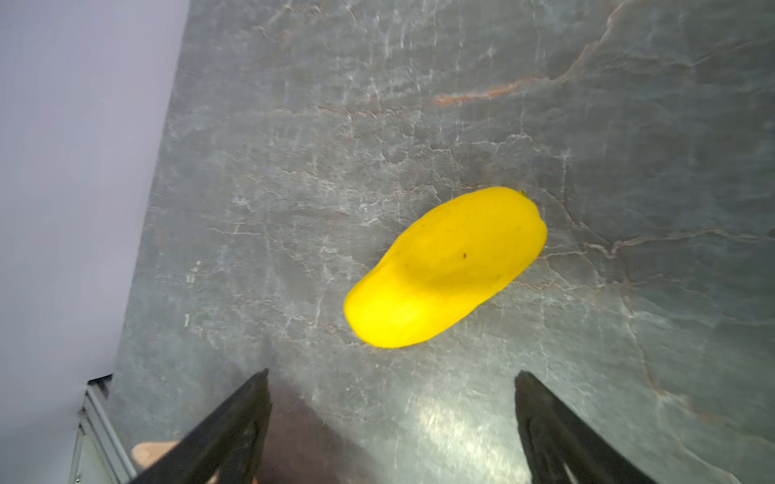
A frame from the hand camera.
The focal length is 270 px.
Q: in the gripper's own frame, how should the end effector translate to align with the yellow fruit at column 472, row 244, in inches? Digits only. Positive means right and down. +1.5, -1.0
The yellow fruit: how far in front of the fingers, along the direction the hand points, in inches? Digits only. 1.9
